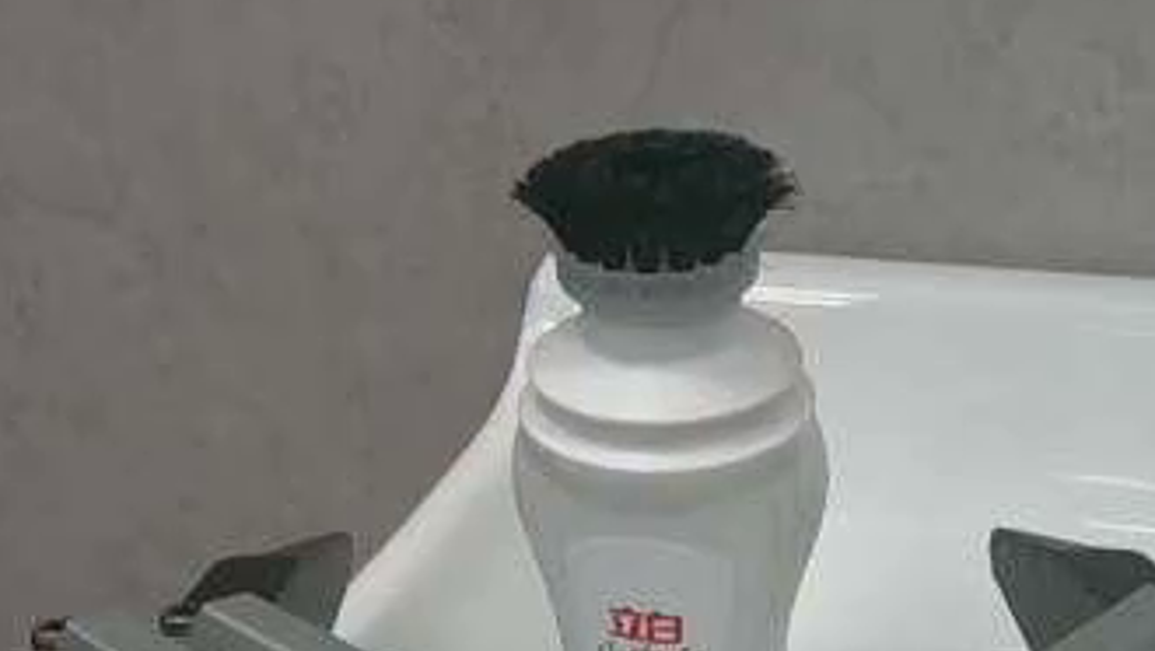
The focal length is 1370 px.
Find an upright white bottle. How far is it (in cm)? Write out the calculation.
Pixel: (670, 488)
Opposite edges: (519, 404), (813, 404)
Apparent size = 813 − 519 = 294 px
Real size ≈ 3.8 cm
Distance from the camera = focal length × real size ÷ apparent size = 1370 × 3.8 ÷ 294 = 17.7 cm
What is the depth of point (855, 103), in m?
0.352
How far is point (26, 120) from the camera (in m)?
0.438
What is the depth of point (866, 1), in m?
0.343
